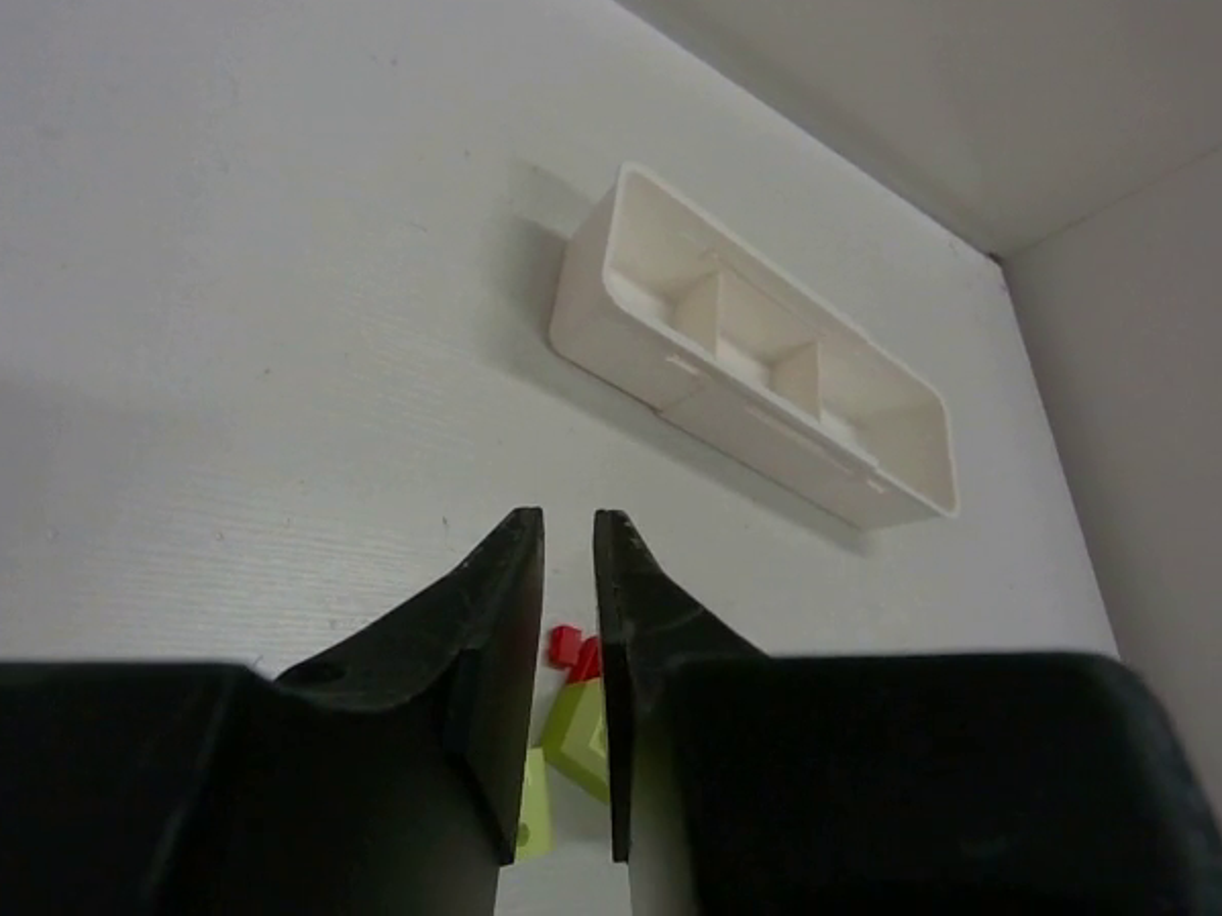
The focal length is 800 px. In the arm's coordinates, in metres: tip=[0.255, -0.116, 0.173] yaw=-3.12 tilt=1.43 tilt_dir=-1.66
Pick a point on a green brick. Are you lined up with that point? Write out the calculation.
Green brick: at (576, 721)
Going straight down, the gripper lands at: (287, 683)
Offset right in the picture ≈ 0.107 m
Offset up in the picture ≈ -0.005 m
Picture right, in the arm's axes = (cos(yaw), sin(yaw)) = (cos(-3.12), sin(-3.12)) = (-1.000, -0.022)
Picture up, in the arm's axes = (-sin(yaw), cos(yaw)) = (0.022, -1.000)
Move = offset right × picture right + offset up × picture up = 0.107 × (-1.000, -0.022) + (-0.005) × (0.022, -1.000) = (-0.107, 0.003) m
New position = tip + move = (0.255, -0.116) + (-0.107, 0.003) = (0.148, -0.113) m
Length of the move = √((-0.107)² + 0.003²) = 0.107 m
Lined up (within 0.02 m)? 0.107 ≥ 0.02, so no
